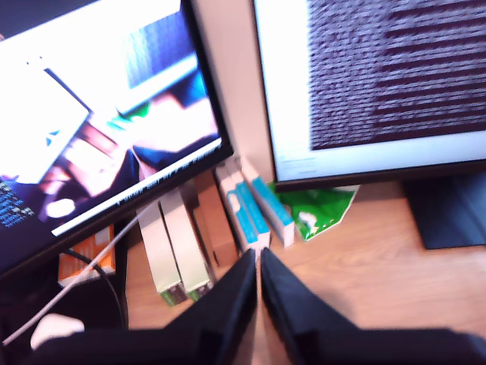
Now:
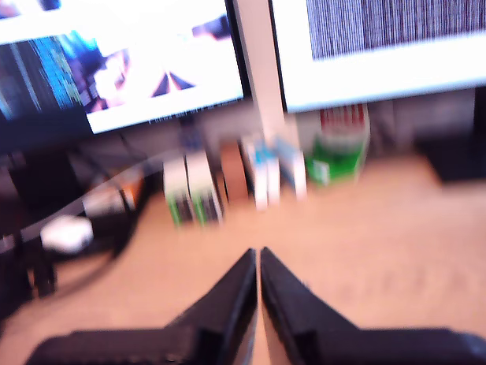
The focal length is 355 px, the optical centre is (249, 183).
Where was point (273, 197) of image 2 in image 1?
hidden
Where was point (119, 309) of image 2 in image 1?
out of view
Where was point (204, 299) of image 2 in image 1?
on the gripper
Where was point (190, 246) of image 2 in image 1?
hidden
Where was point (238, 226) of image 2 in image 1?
hidden
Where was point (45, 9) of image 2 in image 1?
out of view
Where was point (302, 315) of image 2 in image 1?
on the gripper
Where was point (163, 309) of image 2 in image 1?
out of view
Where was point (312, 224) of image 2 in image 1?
hidden
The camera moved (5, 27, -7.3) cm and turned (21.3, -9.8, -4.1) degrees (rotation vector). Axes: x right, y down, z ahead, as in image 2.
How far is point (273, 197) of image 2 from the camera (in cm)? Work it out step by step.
Match in image 1: hidden, so can't triangulate
Estimated depth ≈ 47.7 cm
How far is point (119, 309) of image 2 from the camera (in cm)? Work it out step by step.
Match in image 1: out of view, so can't triangulate
Estimated depth ≈ 34.7 cm
